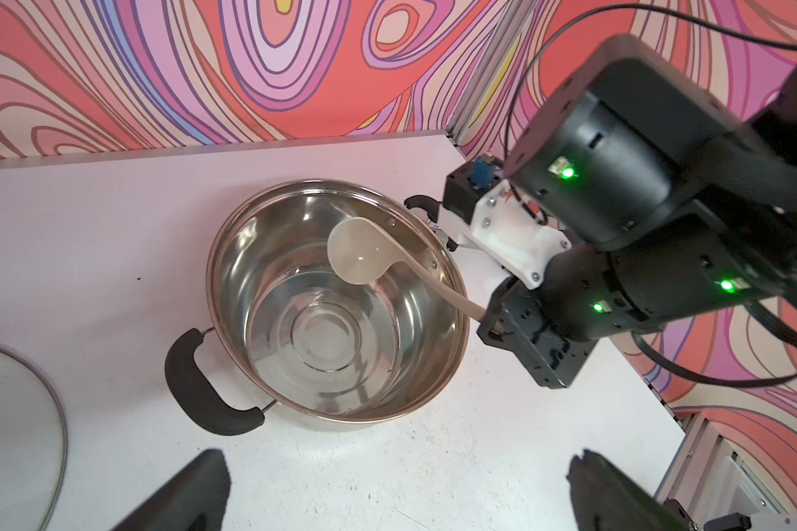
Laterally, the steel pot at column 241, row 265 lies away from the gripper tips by 0.16 m left.
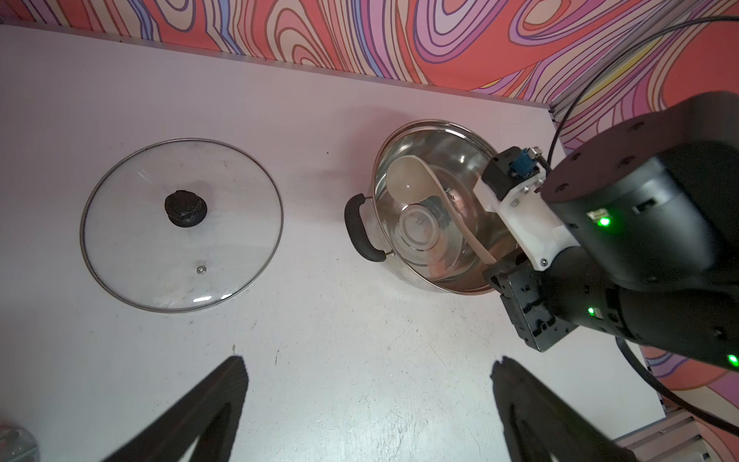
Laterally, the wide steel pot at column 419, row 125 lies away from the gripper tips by 0.08 m right.
